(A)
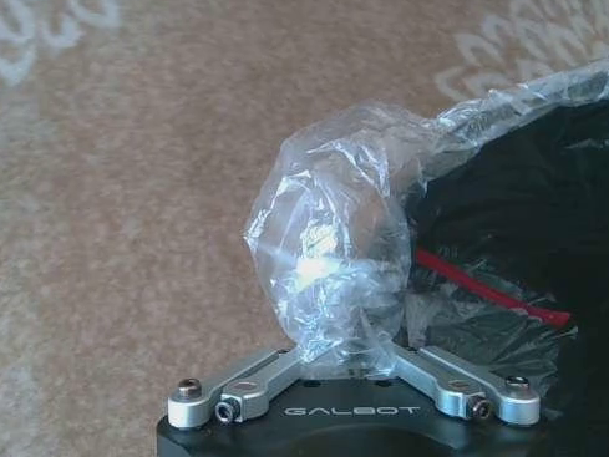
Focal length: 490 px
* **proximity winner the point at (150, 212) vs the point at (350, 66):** point at (150, 212)
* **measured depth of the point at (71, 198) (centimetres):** 41.4
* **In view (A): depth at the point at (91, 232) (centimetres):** 40.9
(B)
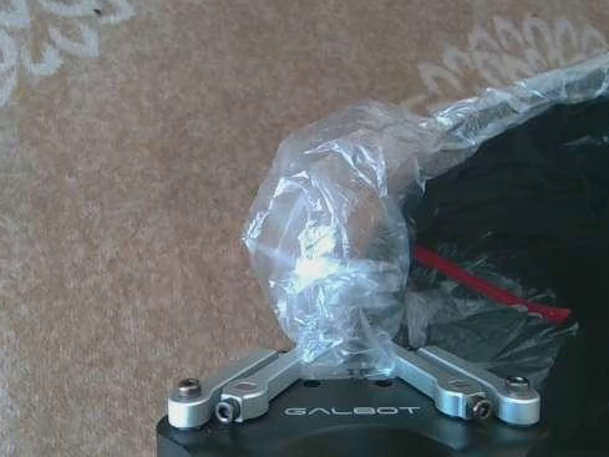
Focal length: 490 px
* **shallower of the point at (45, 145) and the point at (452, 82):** point at (45, 145)
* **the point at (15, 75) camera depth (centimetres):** 46.3
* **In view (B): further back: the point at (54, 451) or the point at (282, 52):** point at (282, 52)
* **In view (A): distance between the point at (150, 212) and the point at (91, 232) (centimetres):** 5.0
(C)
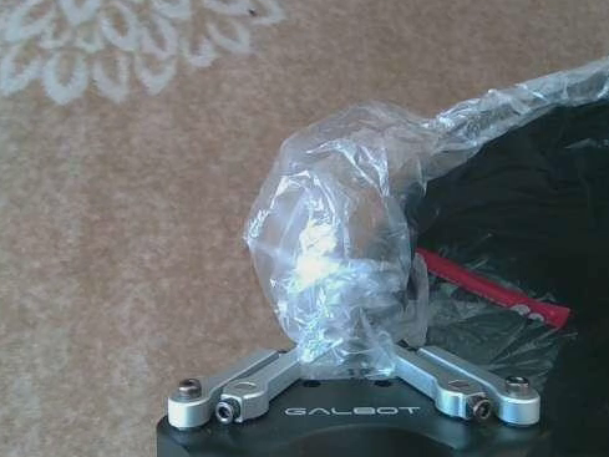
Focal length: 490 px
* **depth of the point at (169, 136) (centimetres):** 46.9
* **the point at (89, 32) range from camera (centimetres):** 48.9
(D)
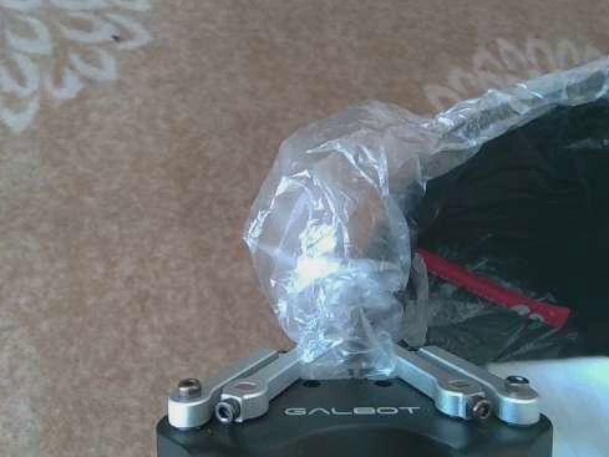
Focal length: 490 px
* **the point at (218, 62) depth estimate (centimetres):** 53.5
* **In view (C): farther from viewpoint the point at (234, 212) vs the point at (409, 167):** point at (234, 212)
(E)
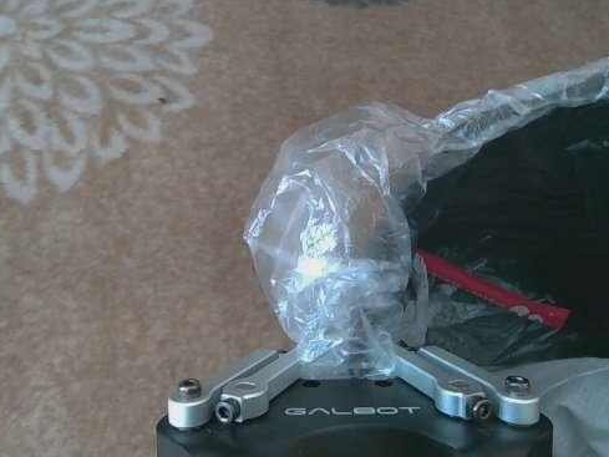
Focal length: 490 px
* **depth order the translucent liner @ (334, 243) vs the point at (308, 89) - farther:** point at (308, 89)
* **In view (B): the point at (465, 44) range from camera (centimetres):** 58.0
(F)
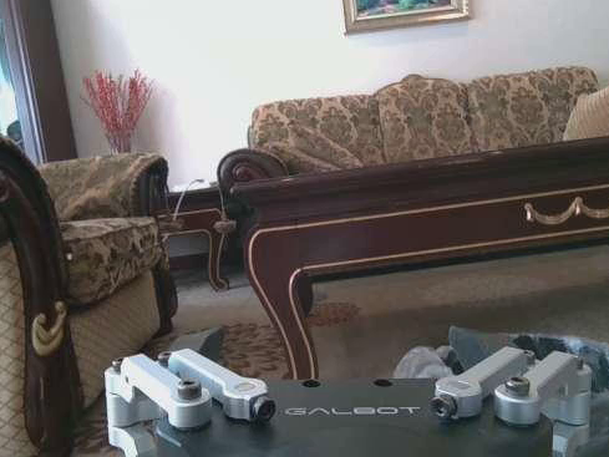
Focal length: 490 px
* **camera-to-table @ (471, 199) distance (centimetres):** 104.5
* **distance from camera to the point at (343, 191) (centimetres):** 102.7
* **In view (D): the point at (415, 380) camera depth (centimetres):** 14.3
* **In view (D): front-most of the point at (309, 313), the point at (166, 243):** point at (309, 313)
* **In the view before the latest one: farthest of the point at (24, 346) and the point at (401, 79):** point at (401, 79)
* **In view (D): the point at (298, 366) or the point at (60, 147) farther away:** point at (60, 147)
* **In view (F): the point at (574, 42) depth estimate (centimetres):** 306.1
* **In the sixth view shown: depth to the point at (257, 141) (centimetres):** 282.6
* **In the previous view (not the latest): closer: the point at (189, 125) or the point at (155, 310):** point at (155, 310)
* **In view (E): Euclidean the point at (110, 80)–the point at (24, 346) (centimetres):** 29.2
